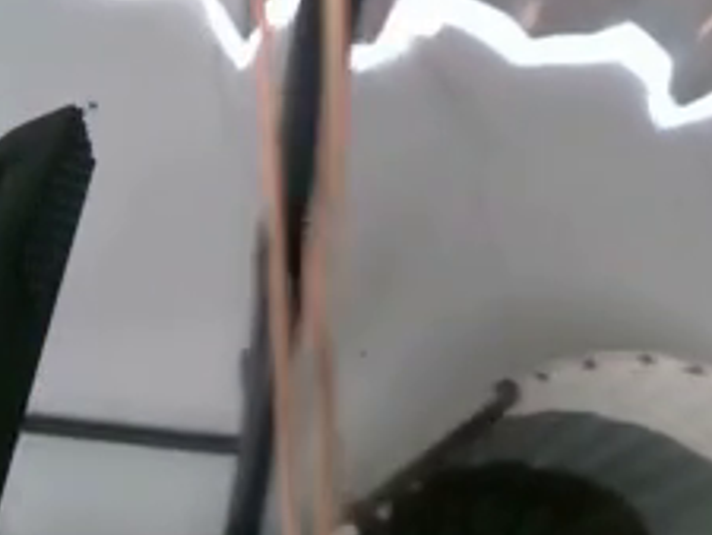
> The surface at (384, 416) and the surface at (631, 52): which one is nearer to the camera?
surface at (384, 416)
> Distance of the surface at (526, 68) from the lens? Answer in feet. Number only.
4.4
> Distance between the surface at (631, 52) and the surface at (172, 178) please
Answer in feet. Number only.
2.1
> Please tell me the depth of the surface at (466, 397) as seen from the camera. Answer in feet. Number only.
3.9
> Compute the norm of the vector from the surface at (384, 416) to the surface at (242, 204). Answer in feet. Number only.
1.0
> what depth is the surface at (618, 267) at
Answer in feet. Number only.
4.2
